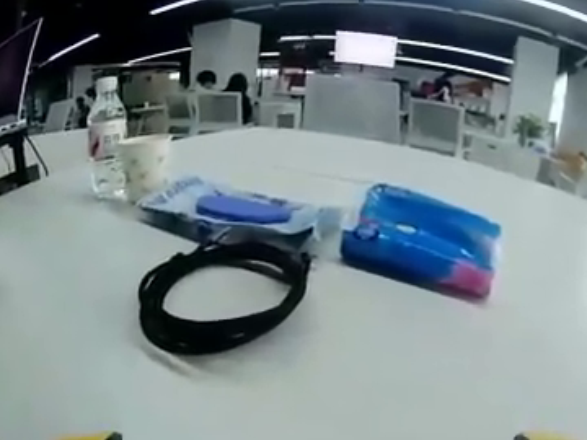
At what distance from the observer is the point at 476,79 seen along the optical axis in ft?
15.449

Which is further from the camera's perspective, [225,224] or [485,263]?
[225,224]

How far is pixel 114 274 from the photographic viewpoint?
0.266 meters

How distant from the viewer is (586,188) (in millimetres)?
1779

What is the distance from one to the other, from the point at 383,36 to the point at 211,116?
6.273 feet

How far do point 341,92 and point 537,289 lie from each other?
144.8 centimetres

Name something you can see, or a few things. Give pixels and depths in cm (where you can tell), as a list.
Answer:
- white table [444,427]: 13.9 cm
- paper cup [145,167]: 41.1 cm
- water bottle [106,139]
- blue packet [237,211]: 35.3 cm

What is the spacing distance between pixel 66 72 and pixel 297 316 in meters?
6.330

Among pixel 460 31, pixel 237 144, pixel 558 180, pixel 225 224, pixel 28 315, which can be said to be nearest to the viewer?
pixel 28 315

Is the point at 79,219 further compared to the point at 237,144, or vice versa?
the point at 237,144

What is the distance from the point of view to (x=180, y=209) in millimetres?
365

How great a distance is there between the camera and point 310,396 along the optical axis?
0.525ft

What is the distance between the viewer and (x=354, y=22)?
489.1 centimetres

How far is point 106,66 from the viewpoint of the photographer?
4.854 meters

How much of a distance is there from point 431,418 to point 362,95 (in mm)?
1592

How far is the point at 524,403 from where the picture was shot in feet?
0.488

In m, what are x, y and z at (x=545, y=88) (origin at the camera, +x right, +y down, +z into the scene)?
(3.901, -2.350, 4.209)

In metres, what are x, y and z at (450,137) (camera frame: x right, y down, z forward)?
(1.177, -0.673, 2.421)
